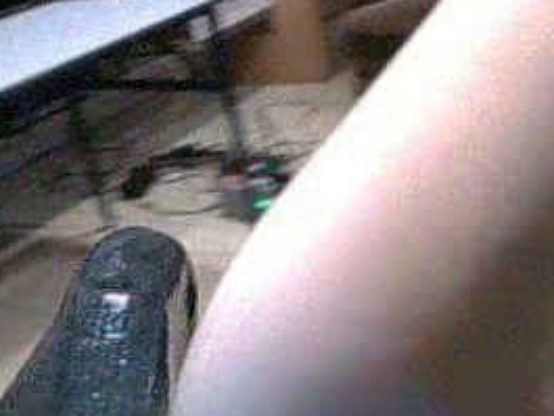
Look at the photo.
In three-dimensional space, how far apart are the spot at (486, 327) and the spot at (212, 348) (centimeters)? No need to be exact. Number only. 2
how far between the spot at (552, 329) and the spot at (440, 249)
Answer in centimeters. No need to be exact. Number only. 1
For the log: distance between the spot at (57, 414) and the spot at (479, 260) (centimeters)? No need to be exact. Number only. 3
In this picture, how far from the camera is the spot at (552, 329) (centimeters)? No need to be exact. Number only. 6
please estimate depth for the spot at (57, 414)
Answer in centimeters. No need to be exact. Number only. 6
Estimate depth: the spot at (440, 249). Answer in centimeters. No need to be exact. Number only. 6
